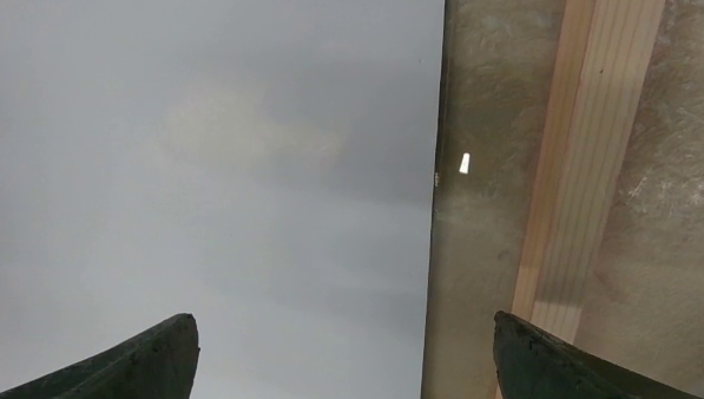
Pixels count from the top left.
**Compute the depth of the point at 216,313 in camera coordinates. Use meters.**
It's about 0.238 m away.

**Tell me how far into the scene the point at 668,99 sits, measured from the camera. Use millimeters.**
It's about 140 mm away.

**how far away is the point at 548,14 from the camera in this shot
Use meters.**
About 0.142 m.

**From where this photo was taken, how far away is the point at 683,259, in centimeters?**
About 15.6 cm.

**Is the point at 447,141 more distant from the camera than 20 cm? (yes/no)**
no

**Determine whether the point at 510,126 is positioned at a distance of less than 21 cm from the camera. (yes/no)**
yes

